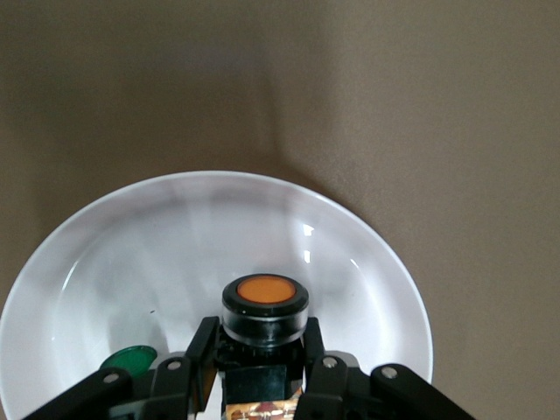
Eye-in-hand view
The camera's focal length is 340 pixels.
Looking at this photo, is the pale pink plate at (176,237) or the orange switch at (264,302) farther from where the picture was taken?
the pale pink plate
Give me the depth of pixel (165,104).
13.6 centimeters
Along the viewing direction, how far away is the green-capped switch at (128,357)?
14.3 centimeters
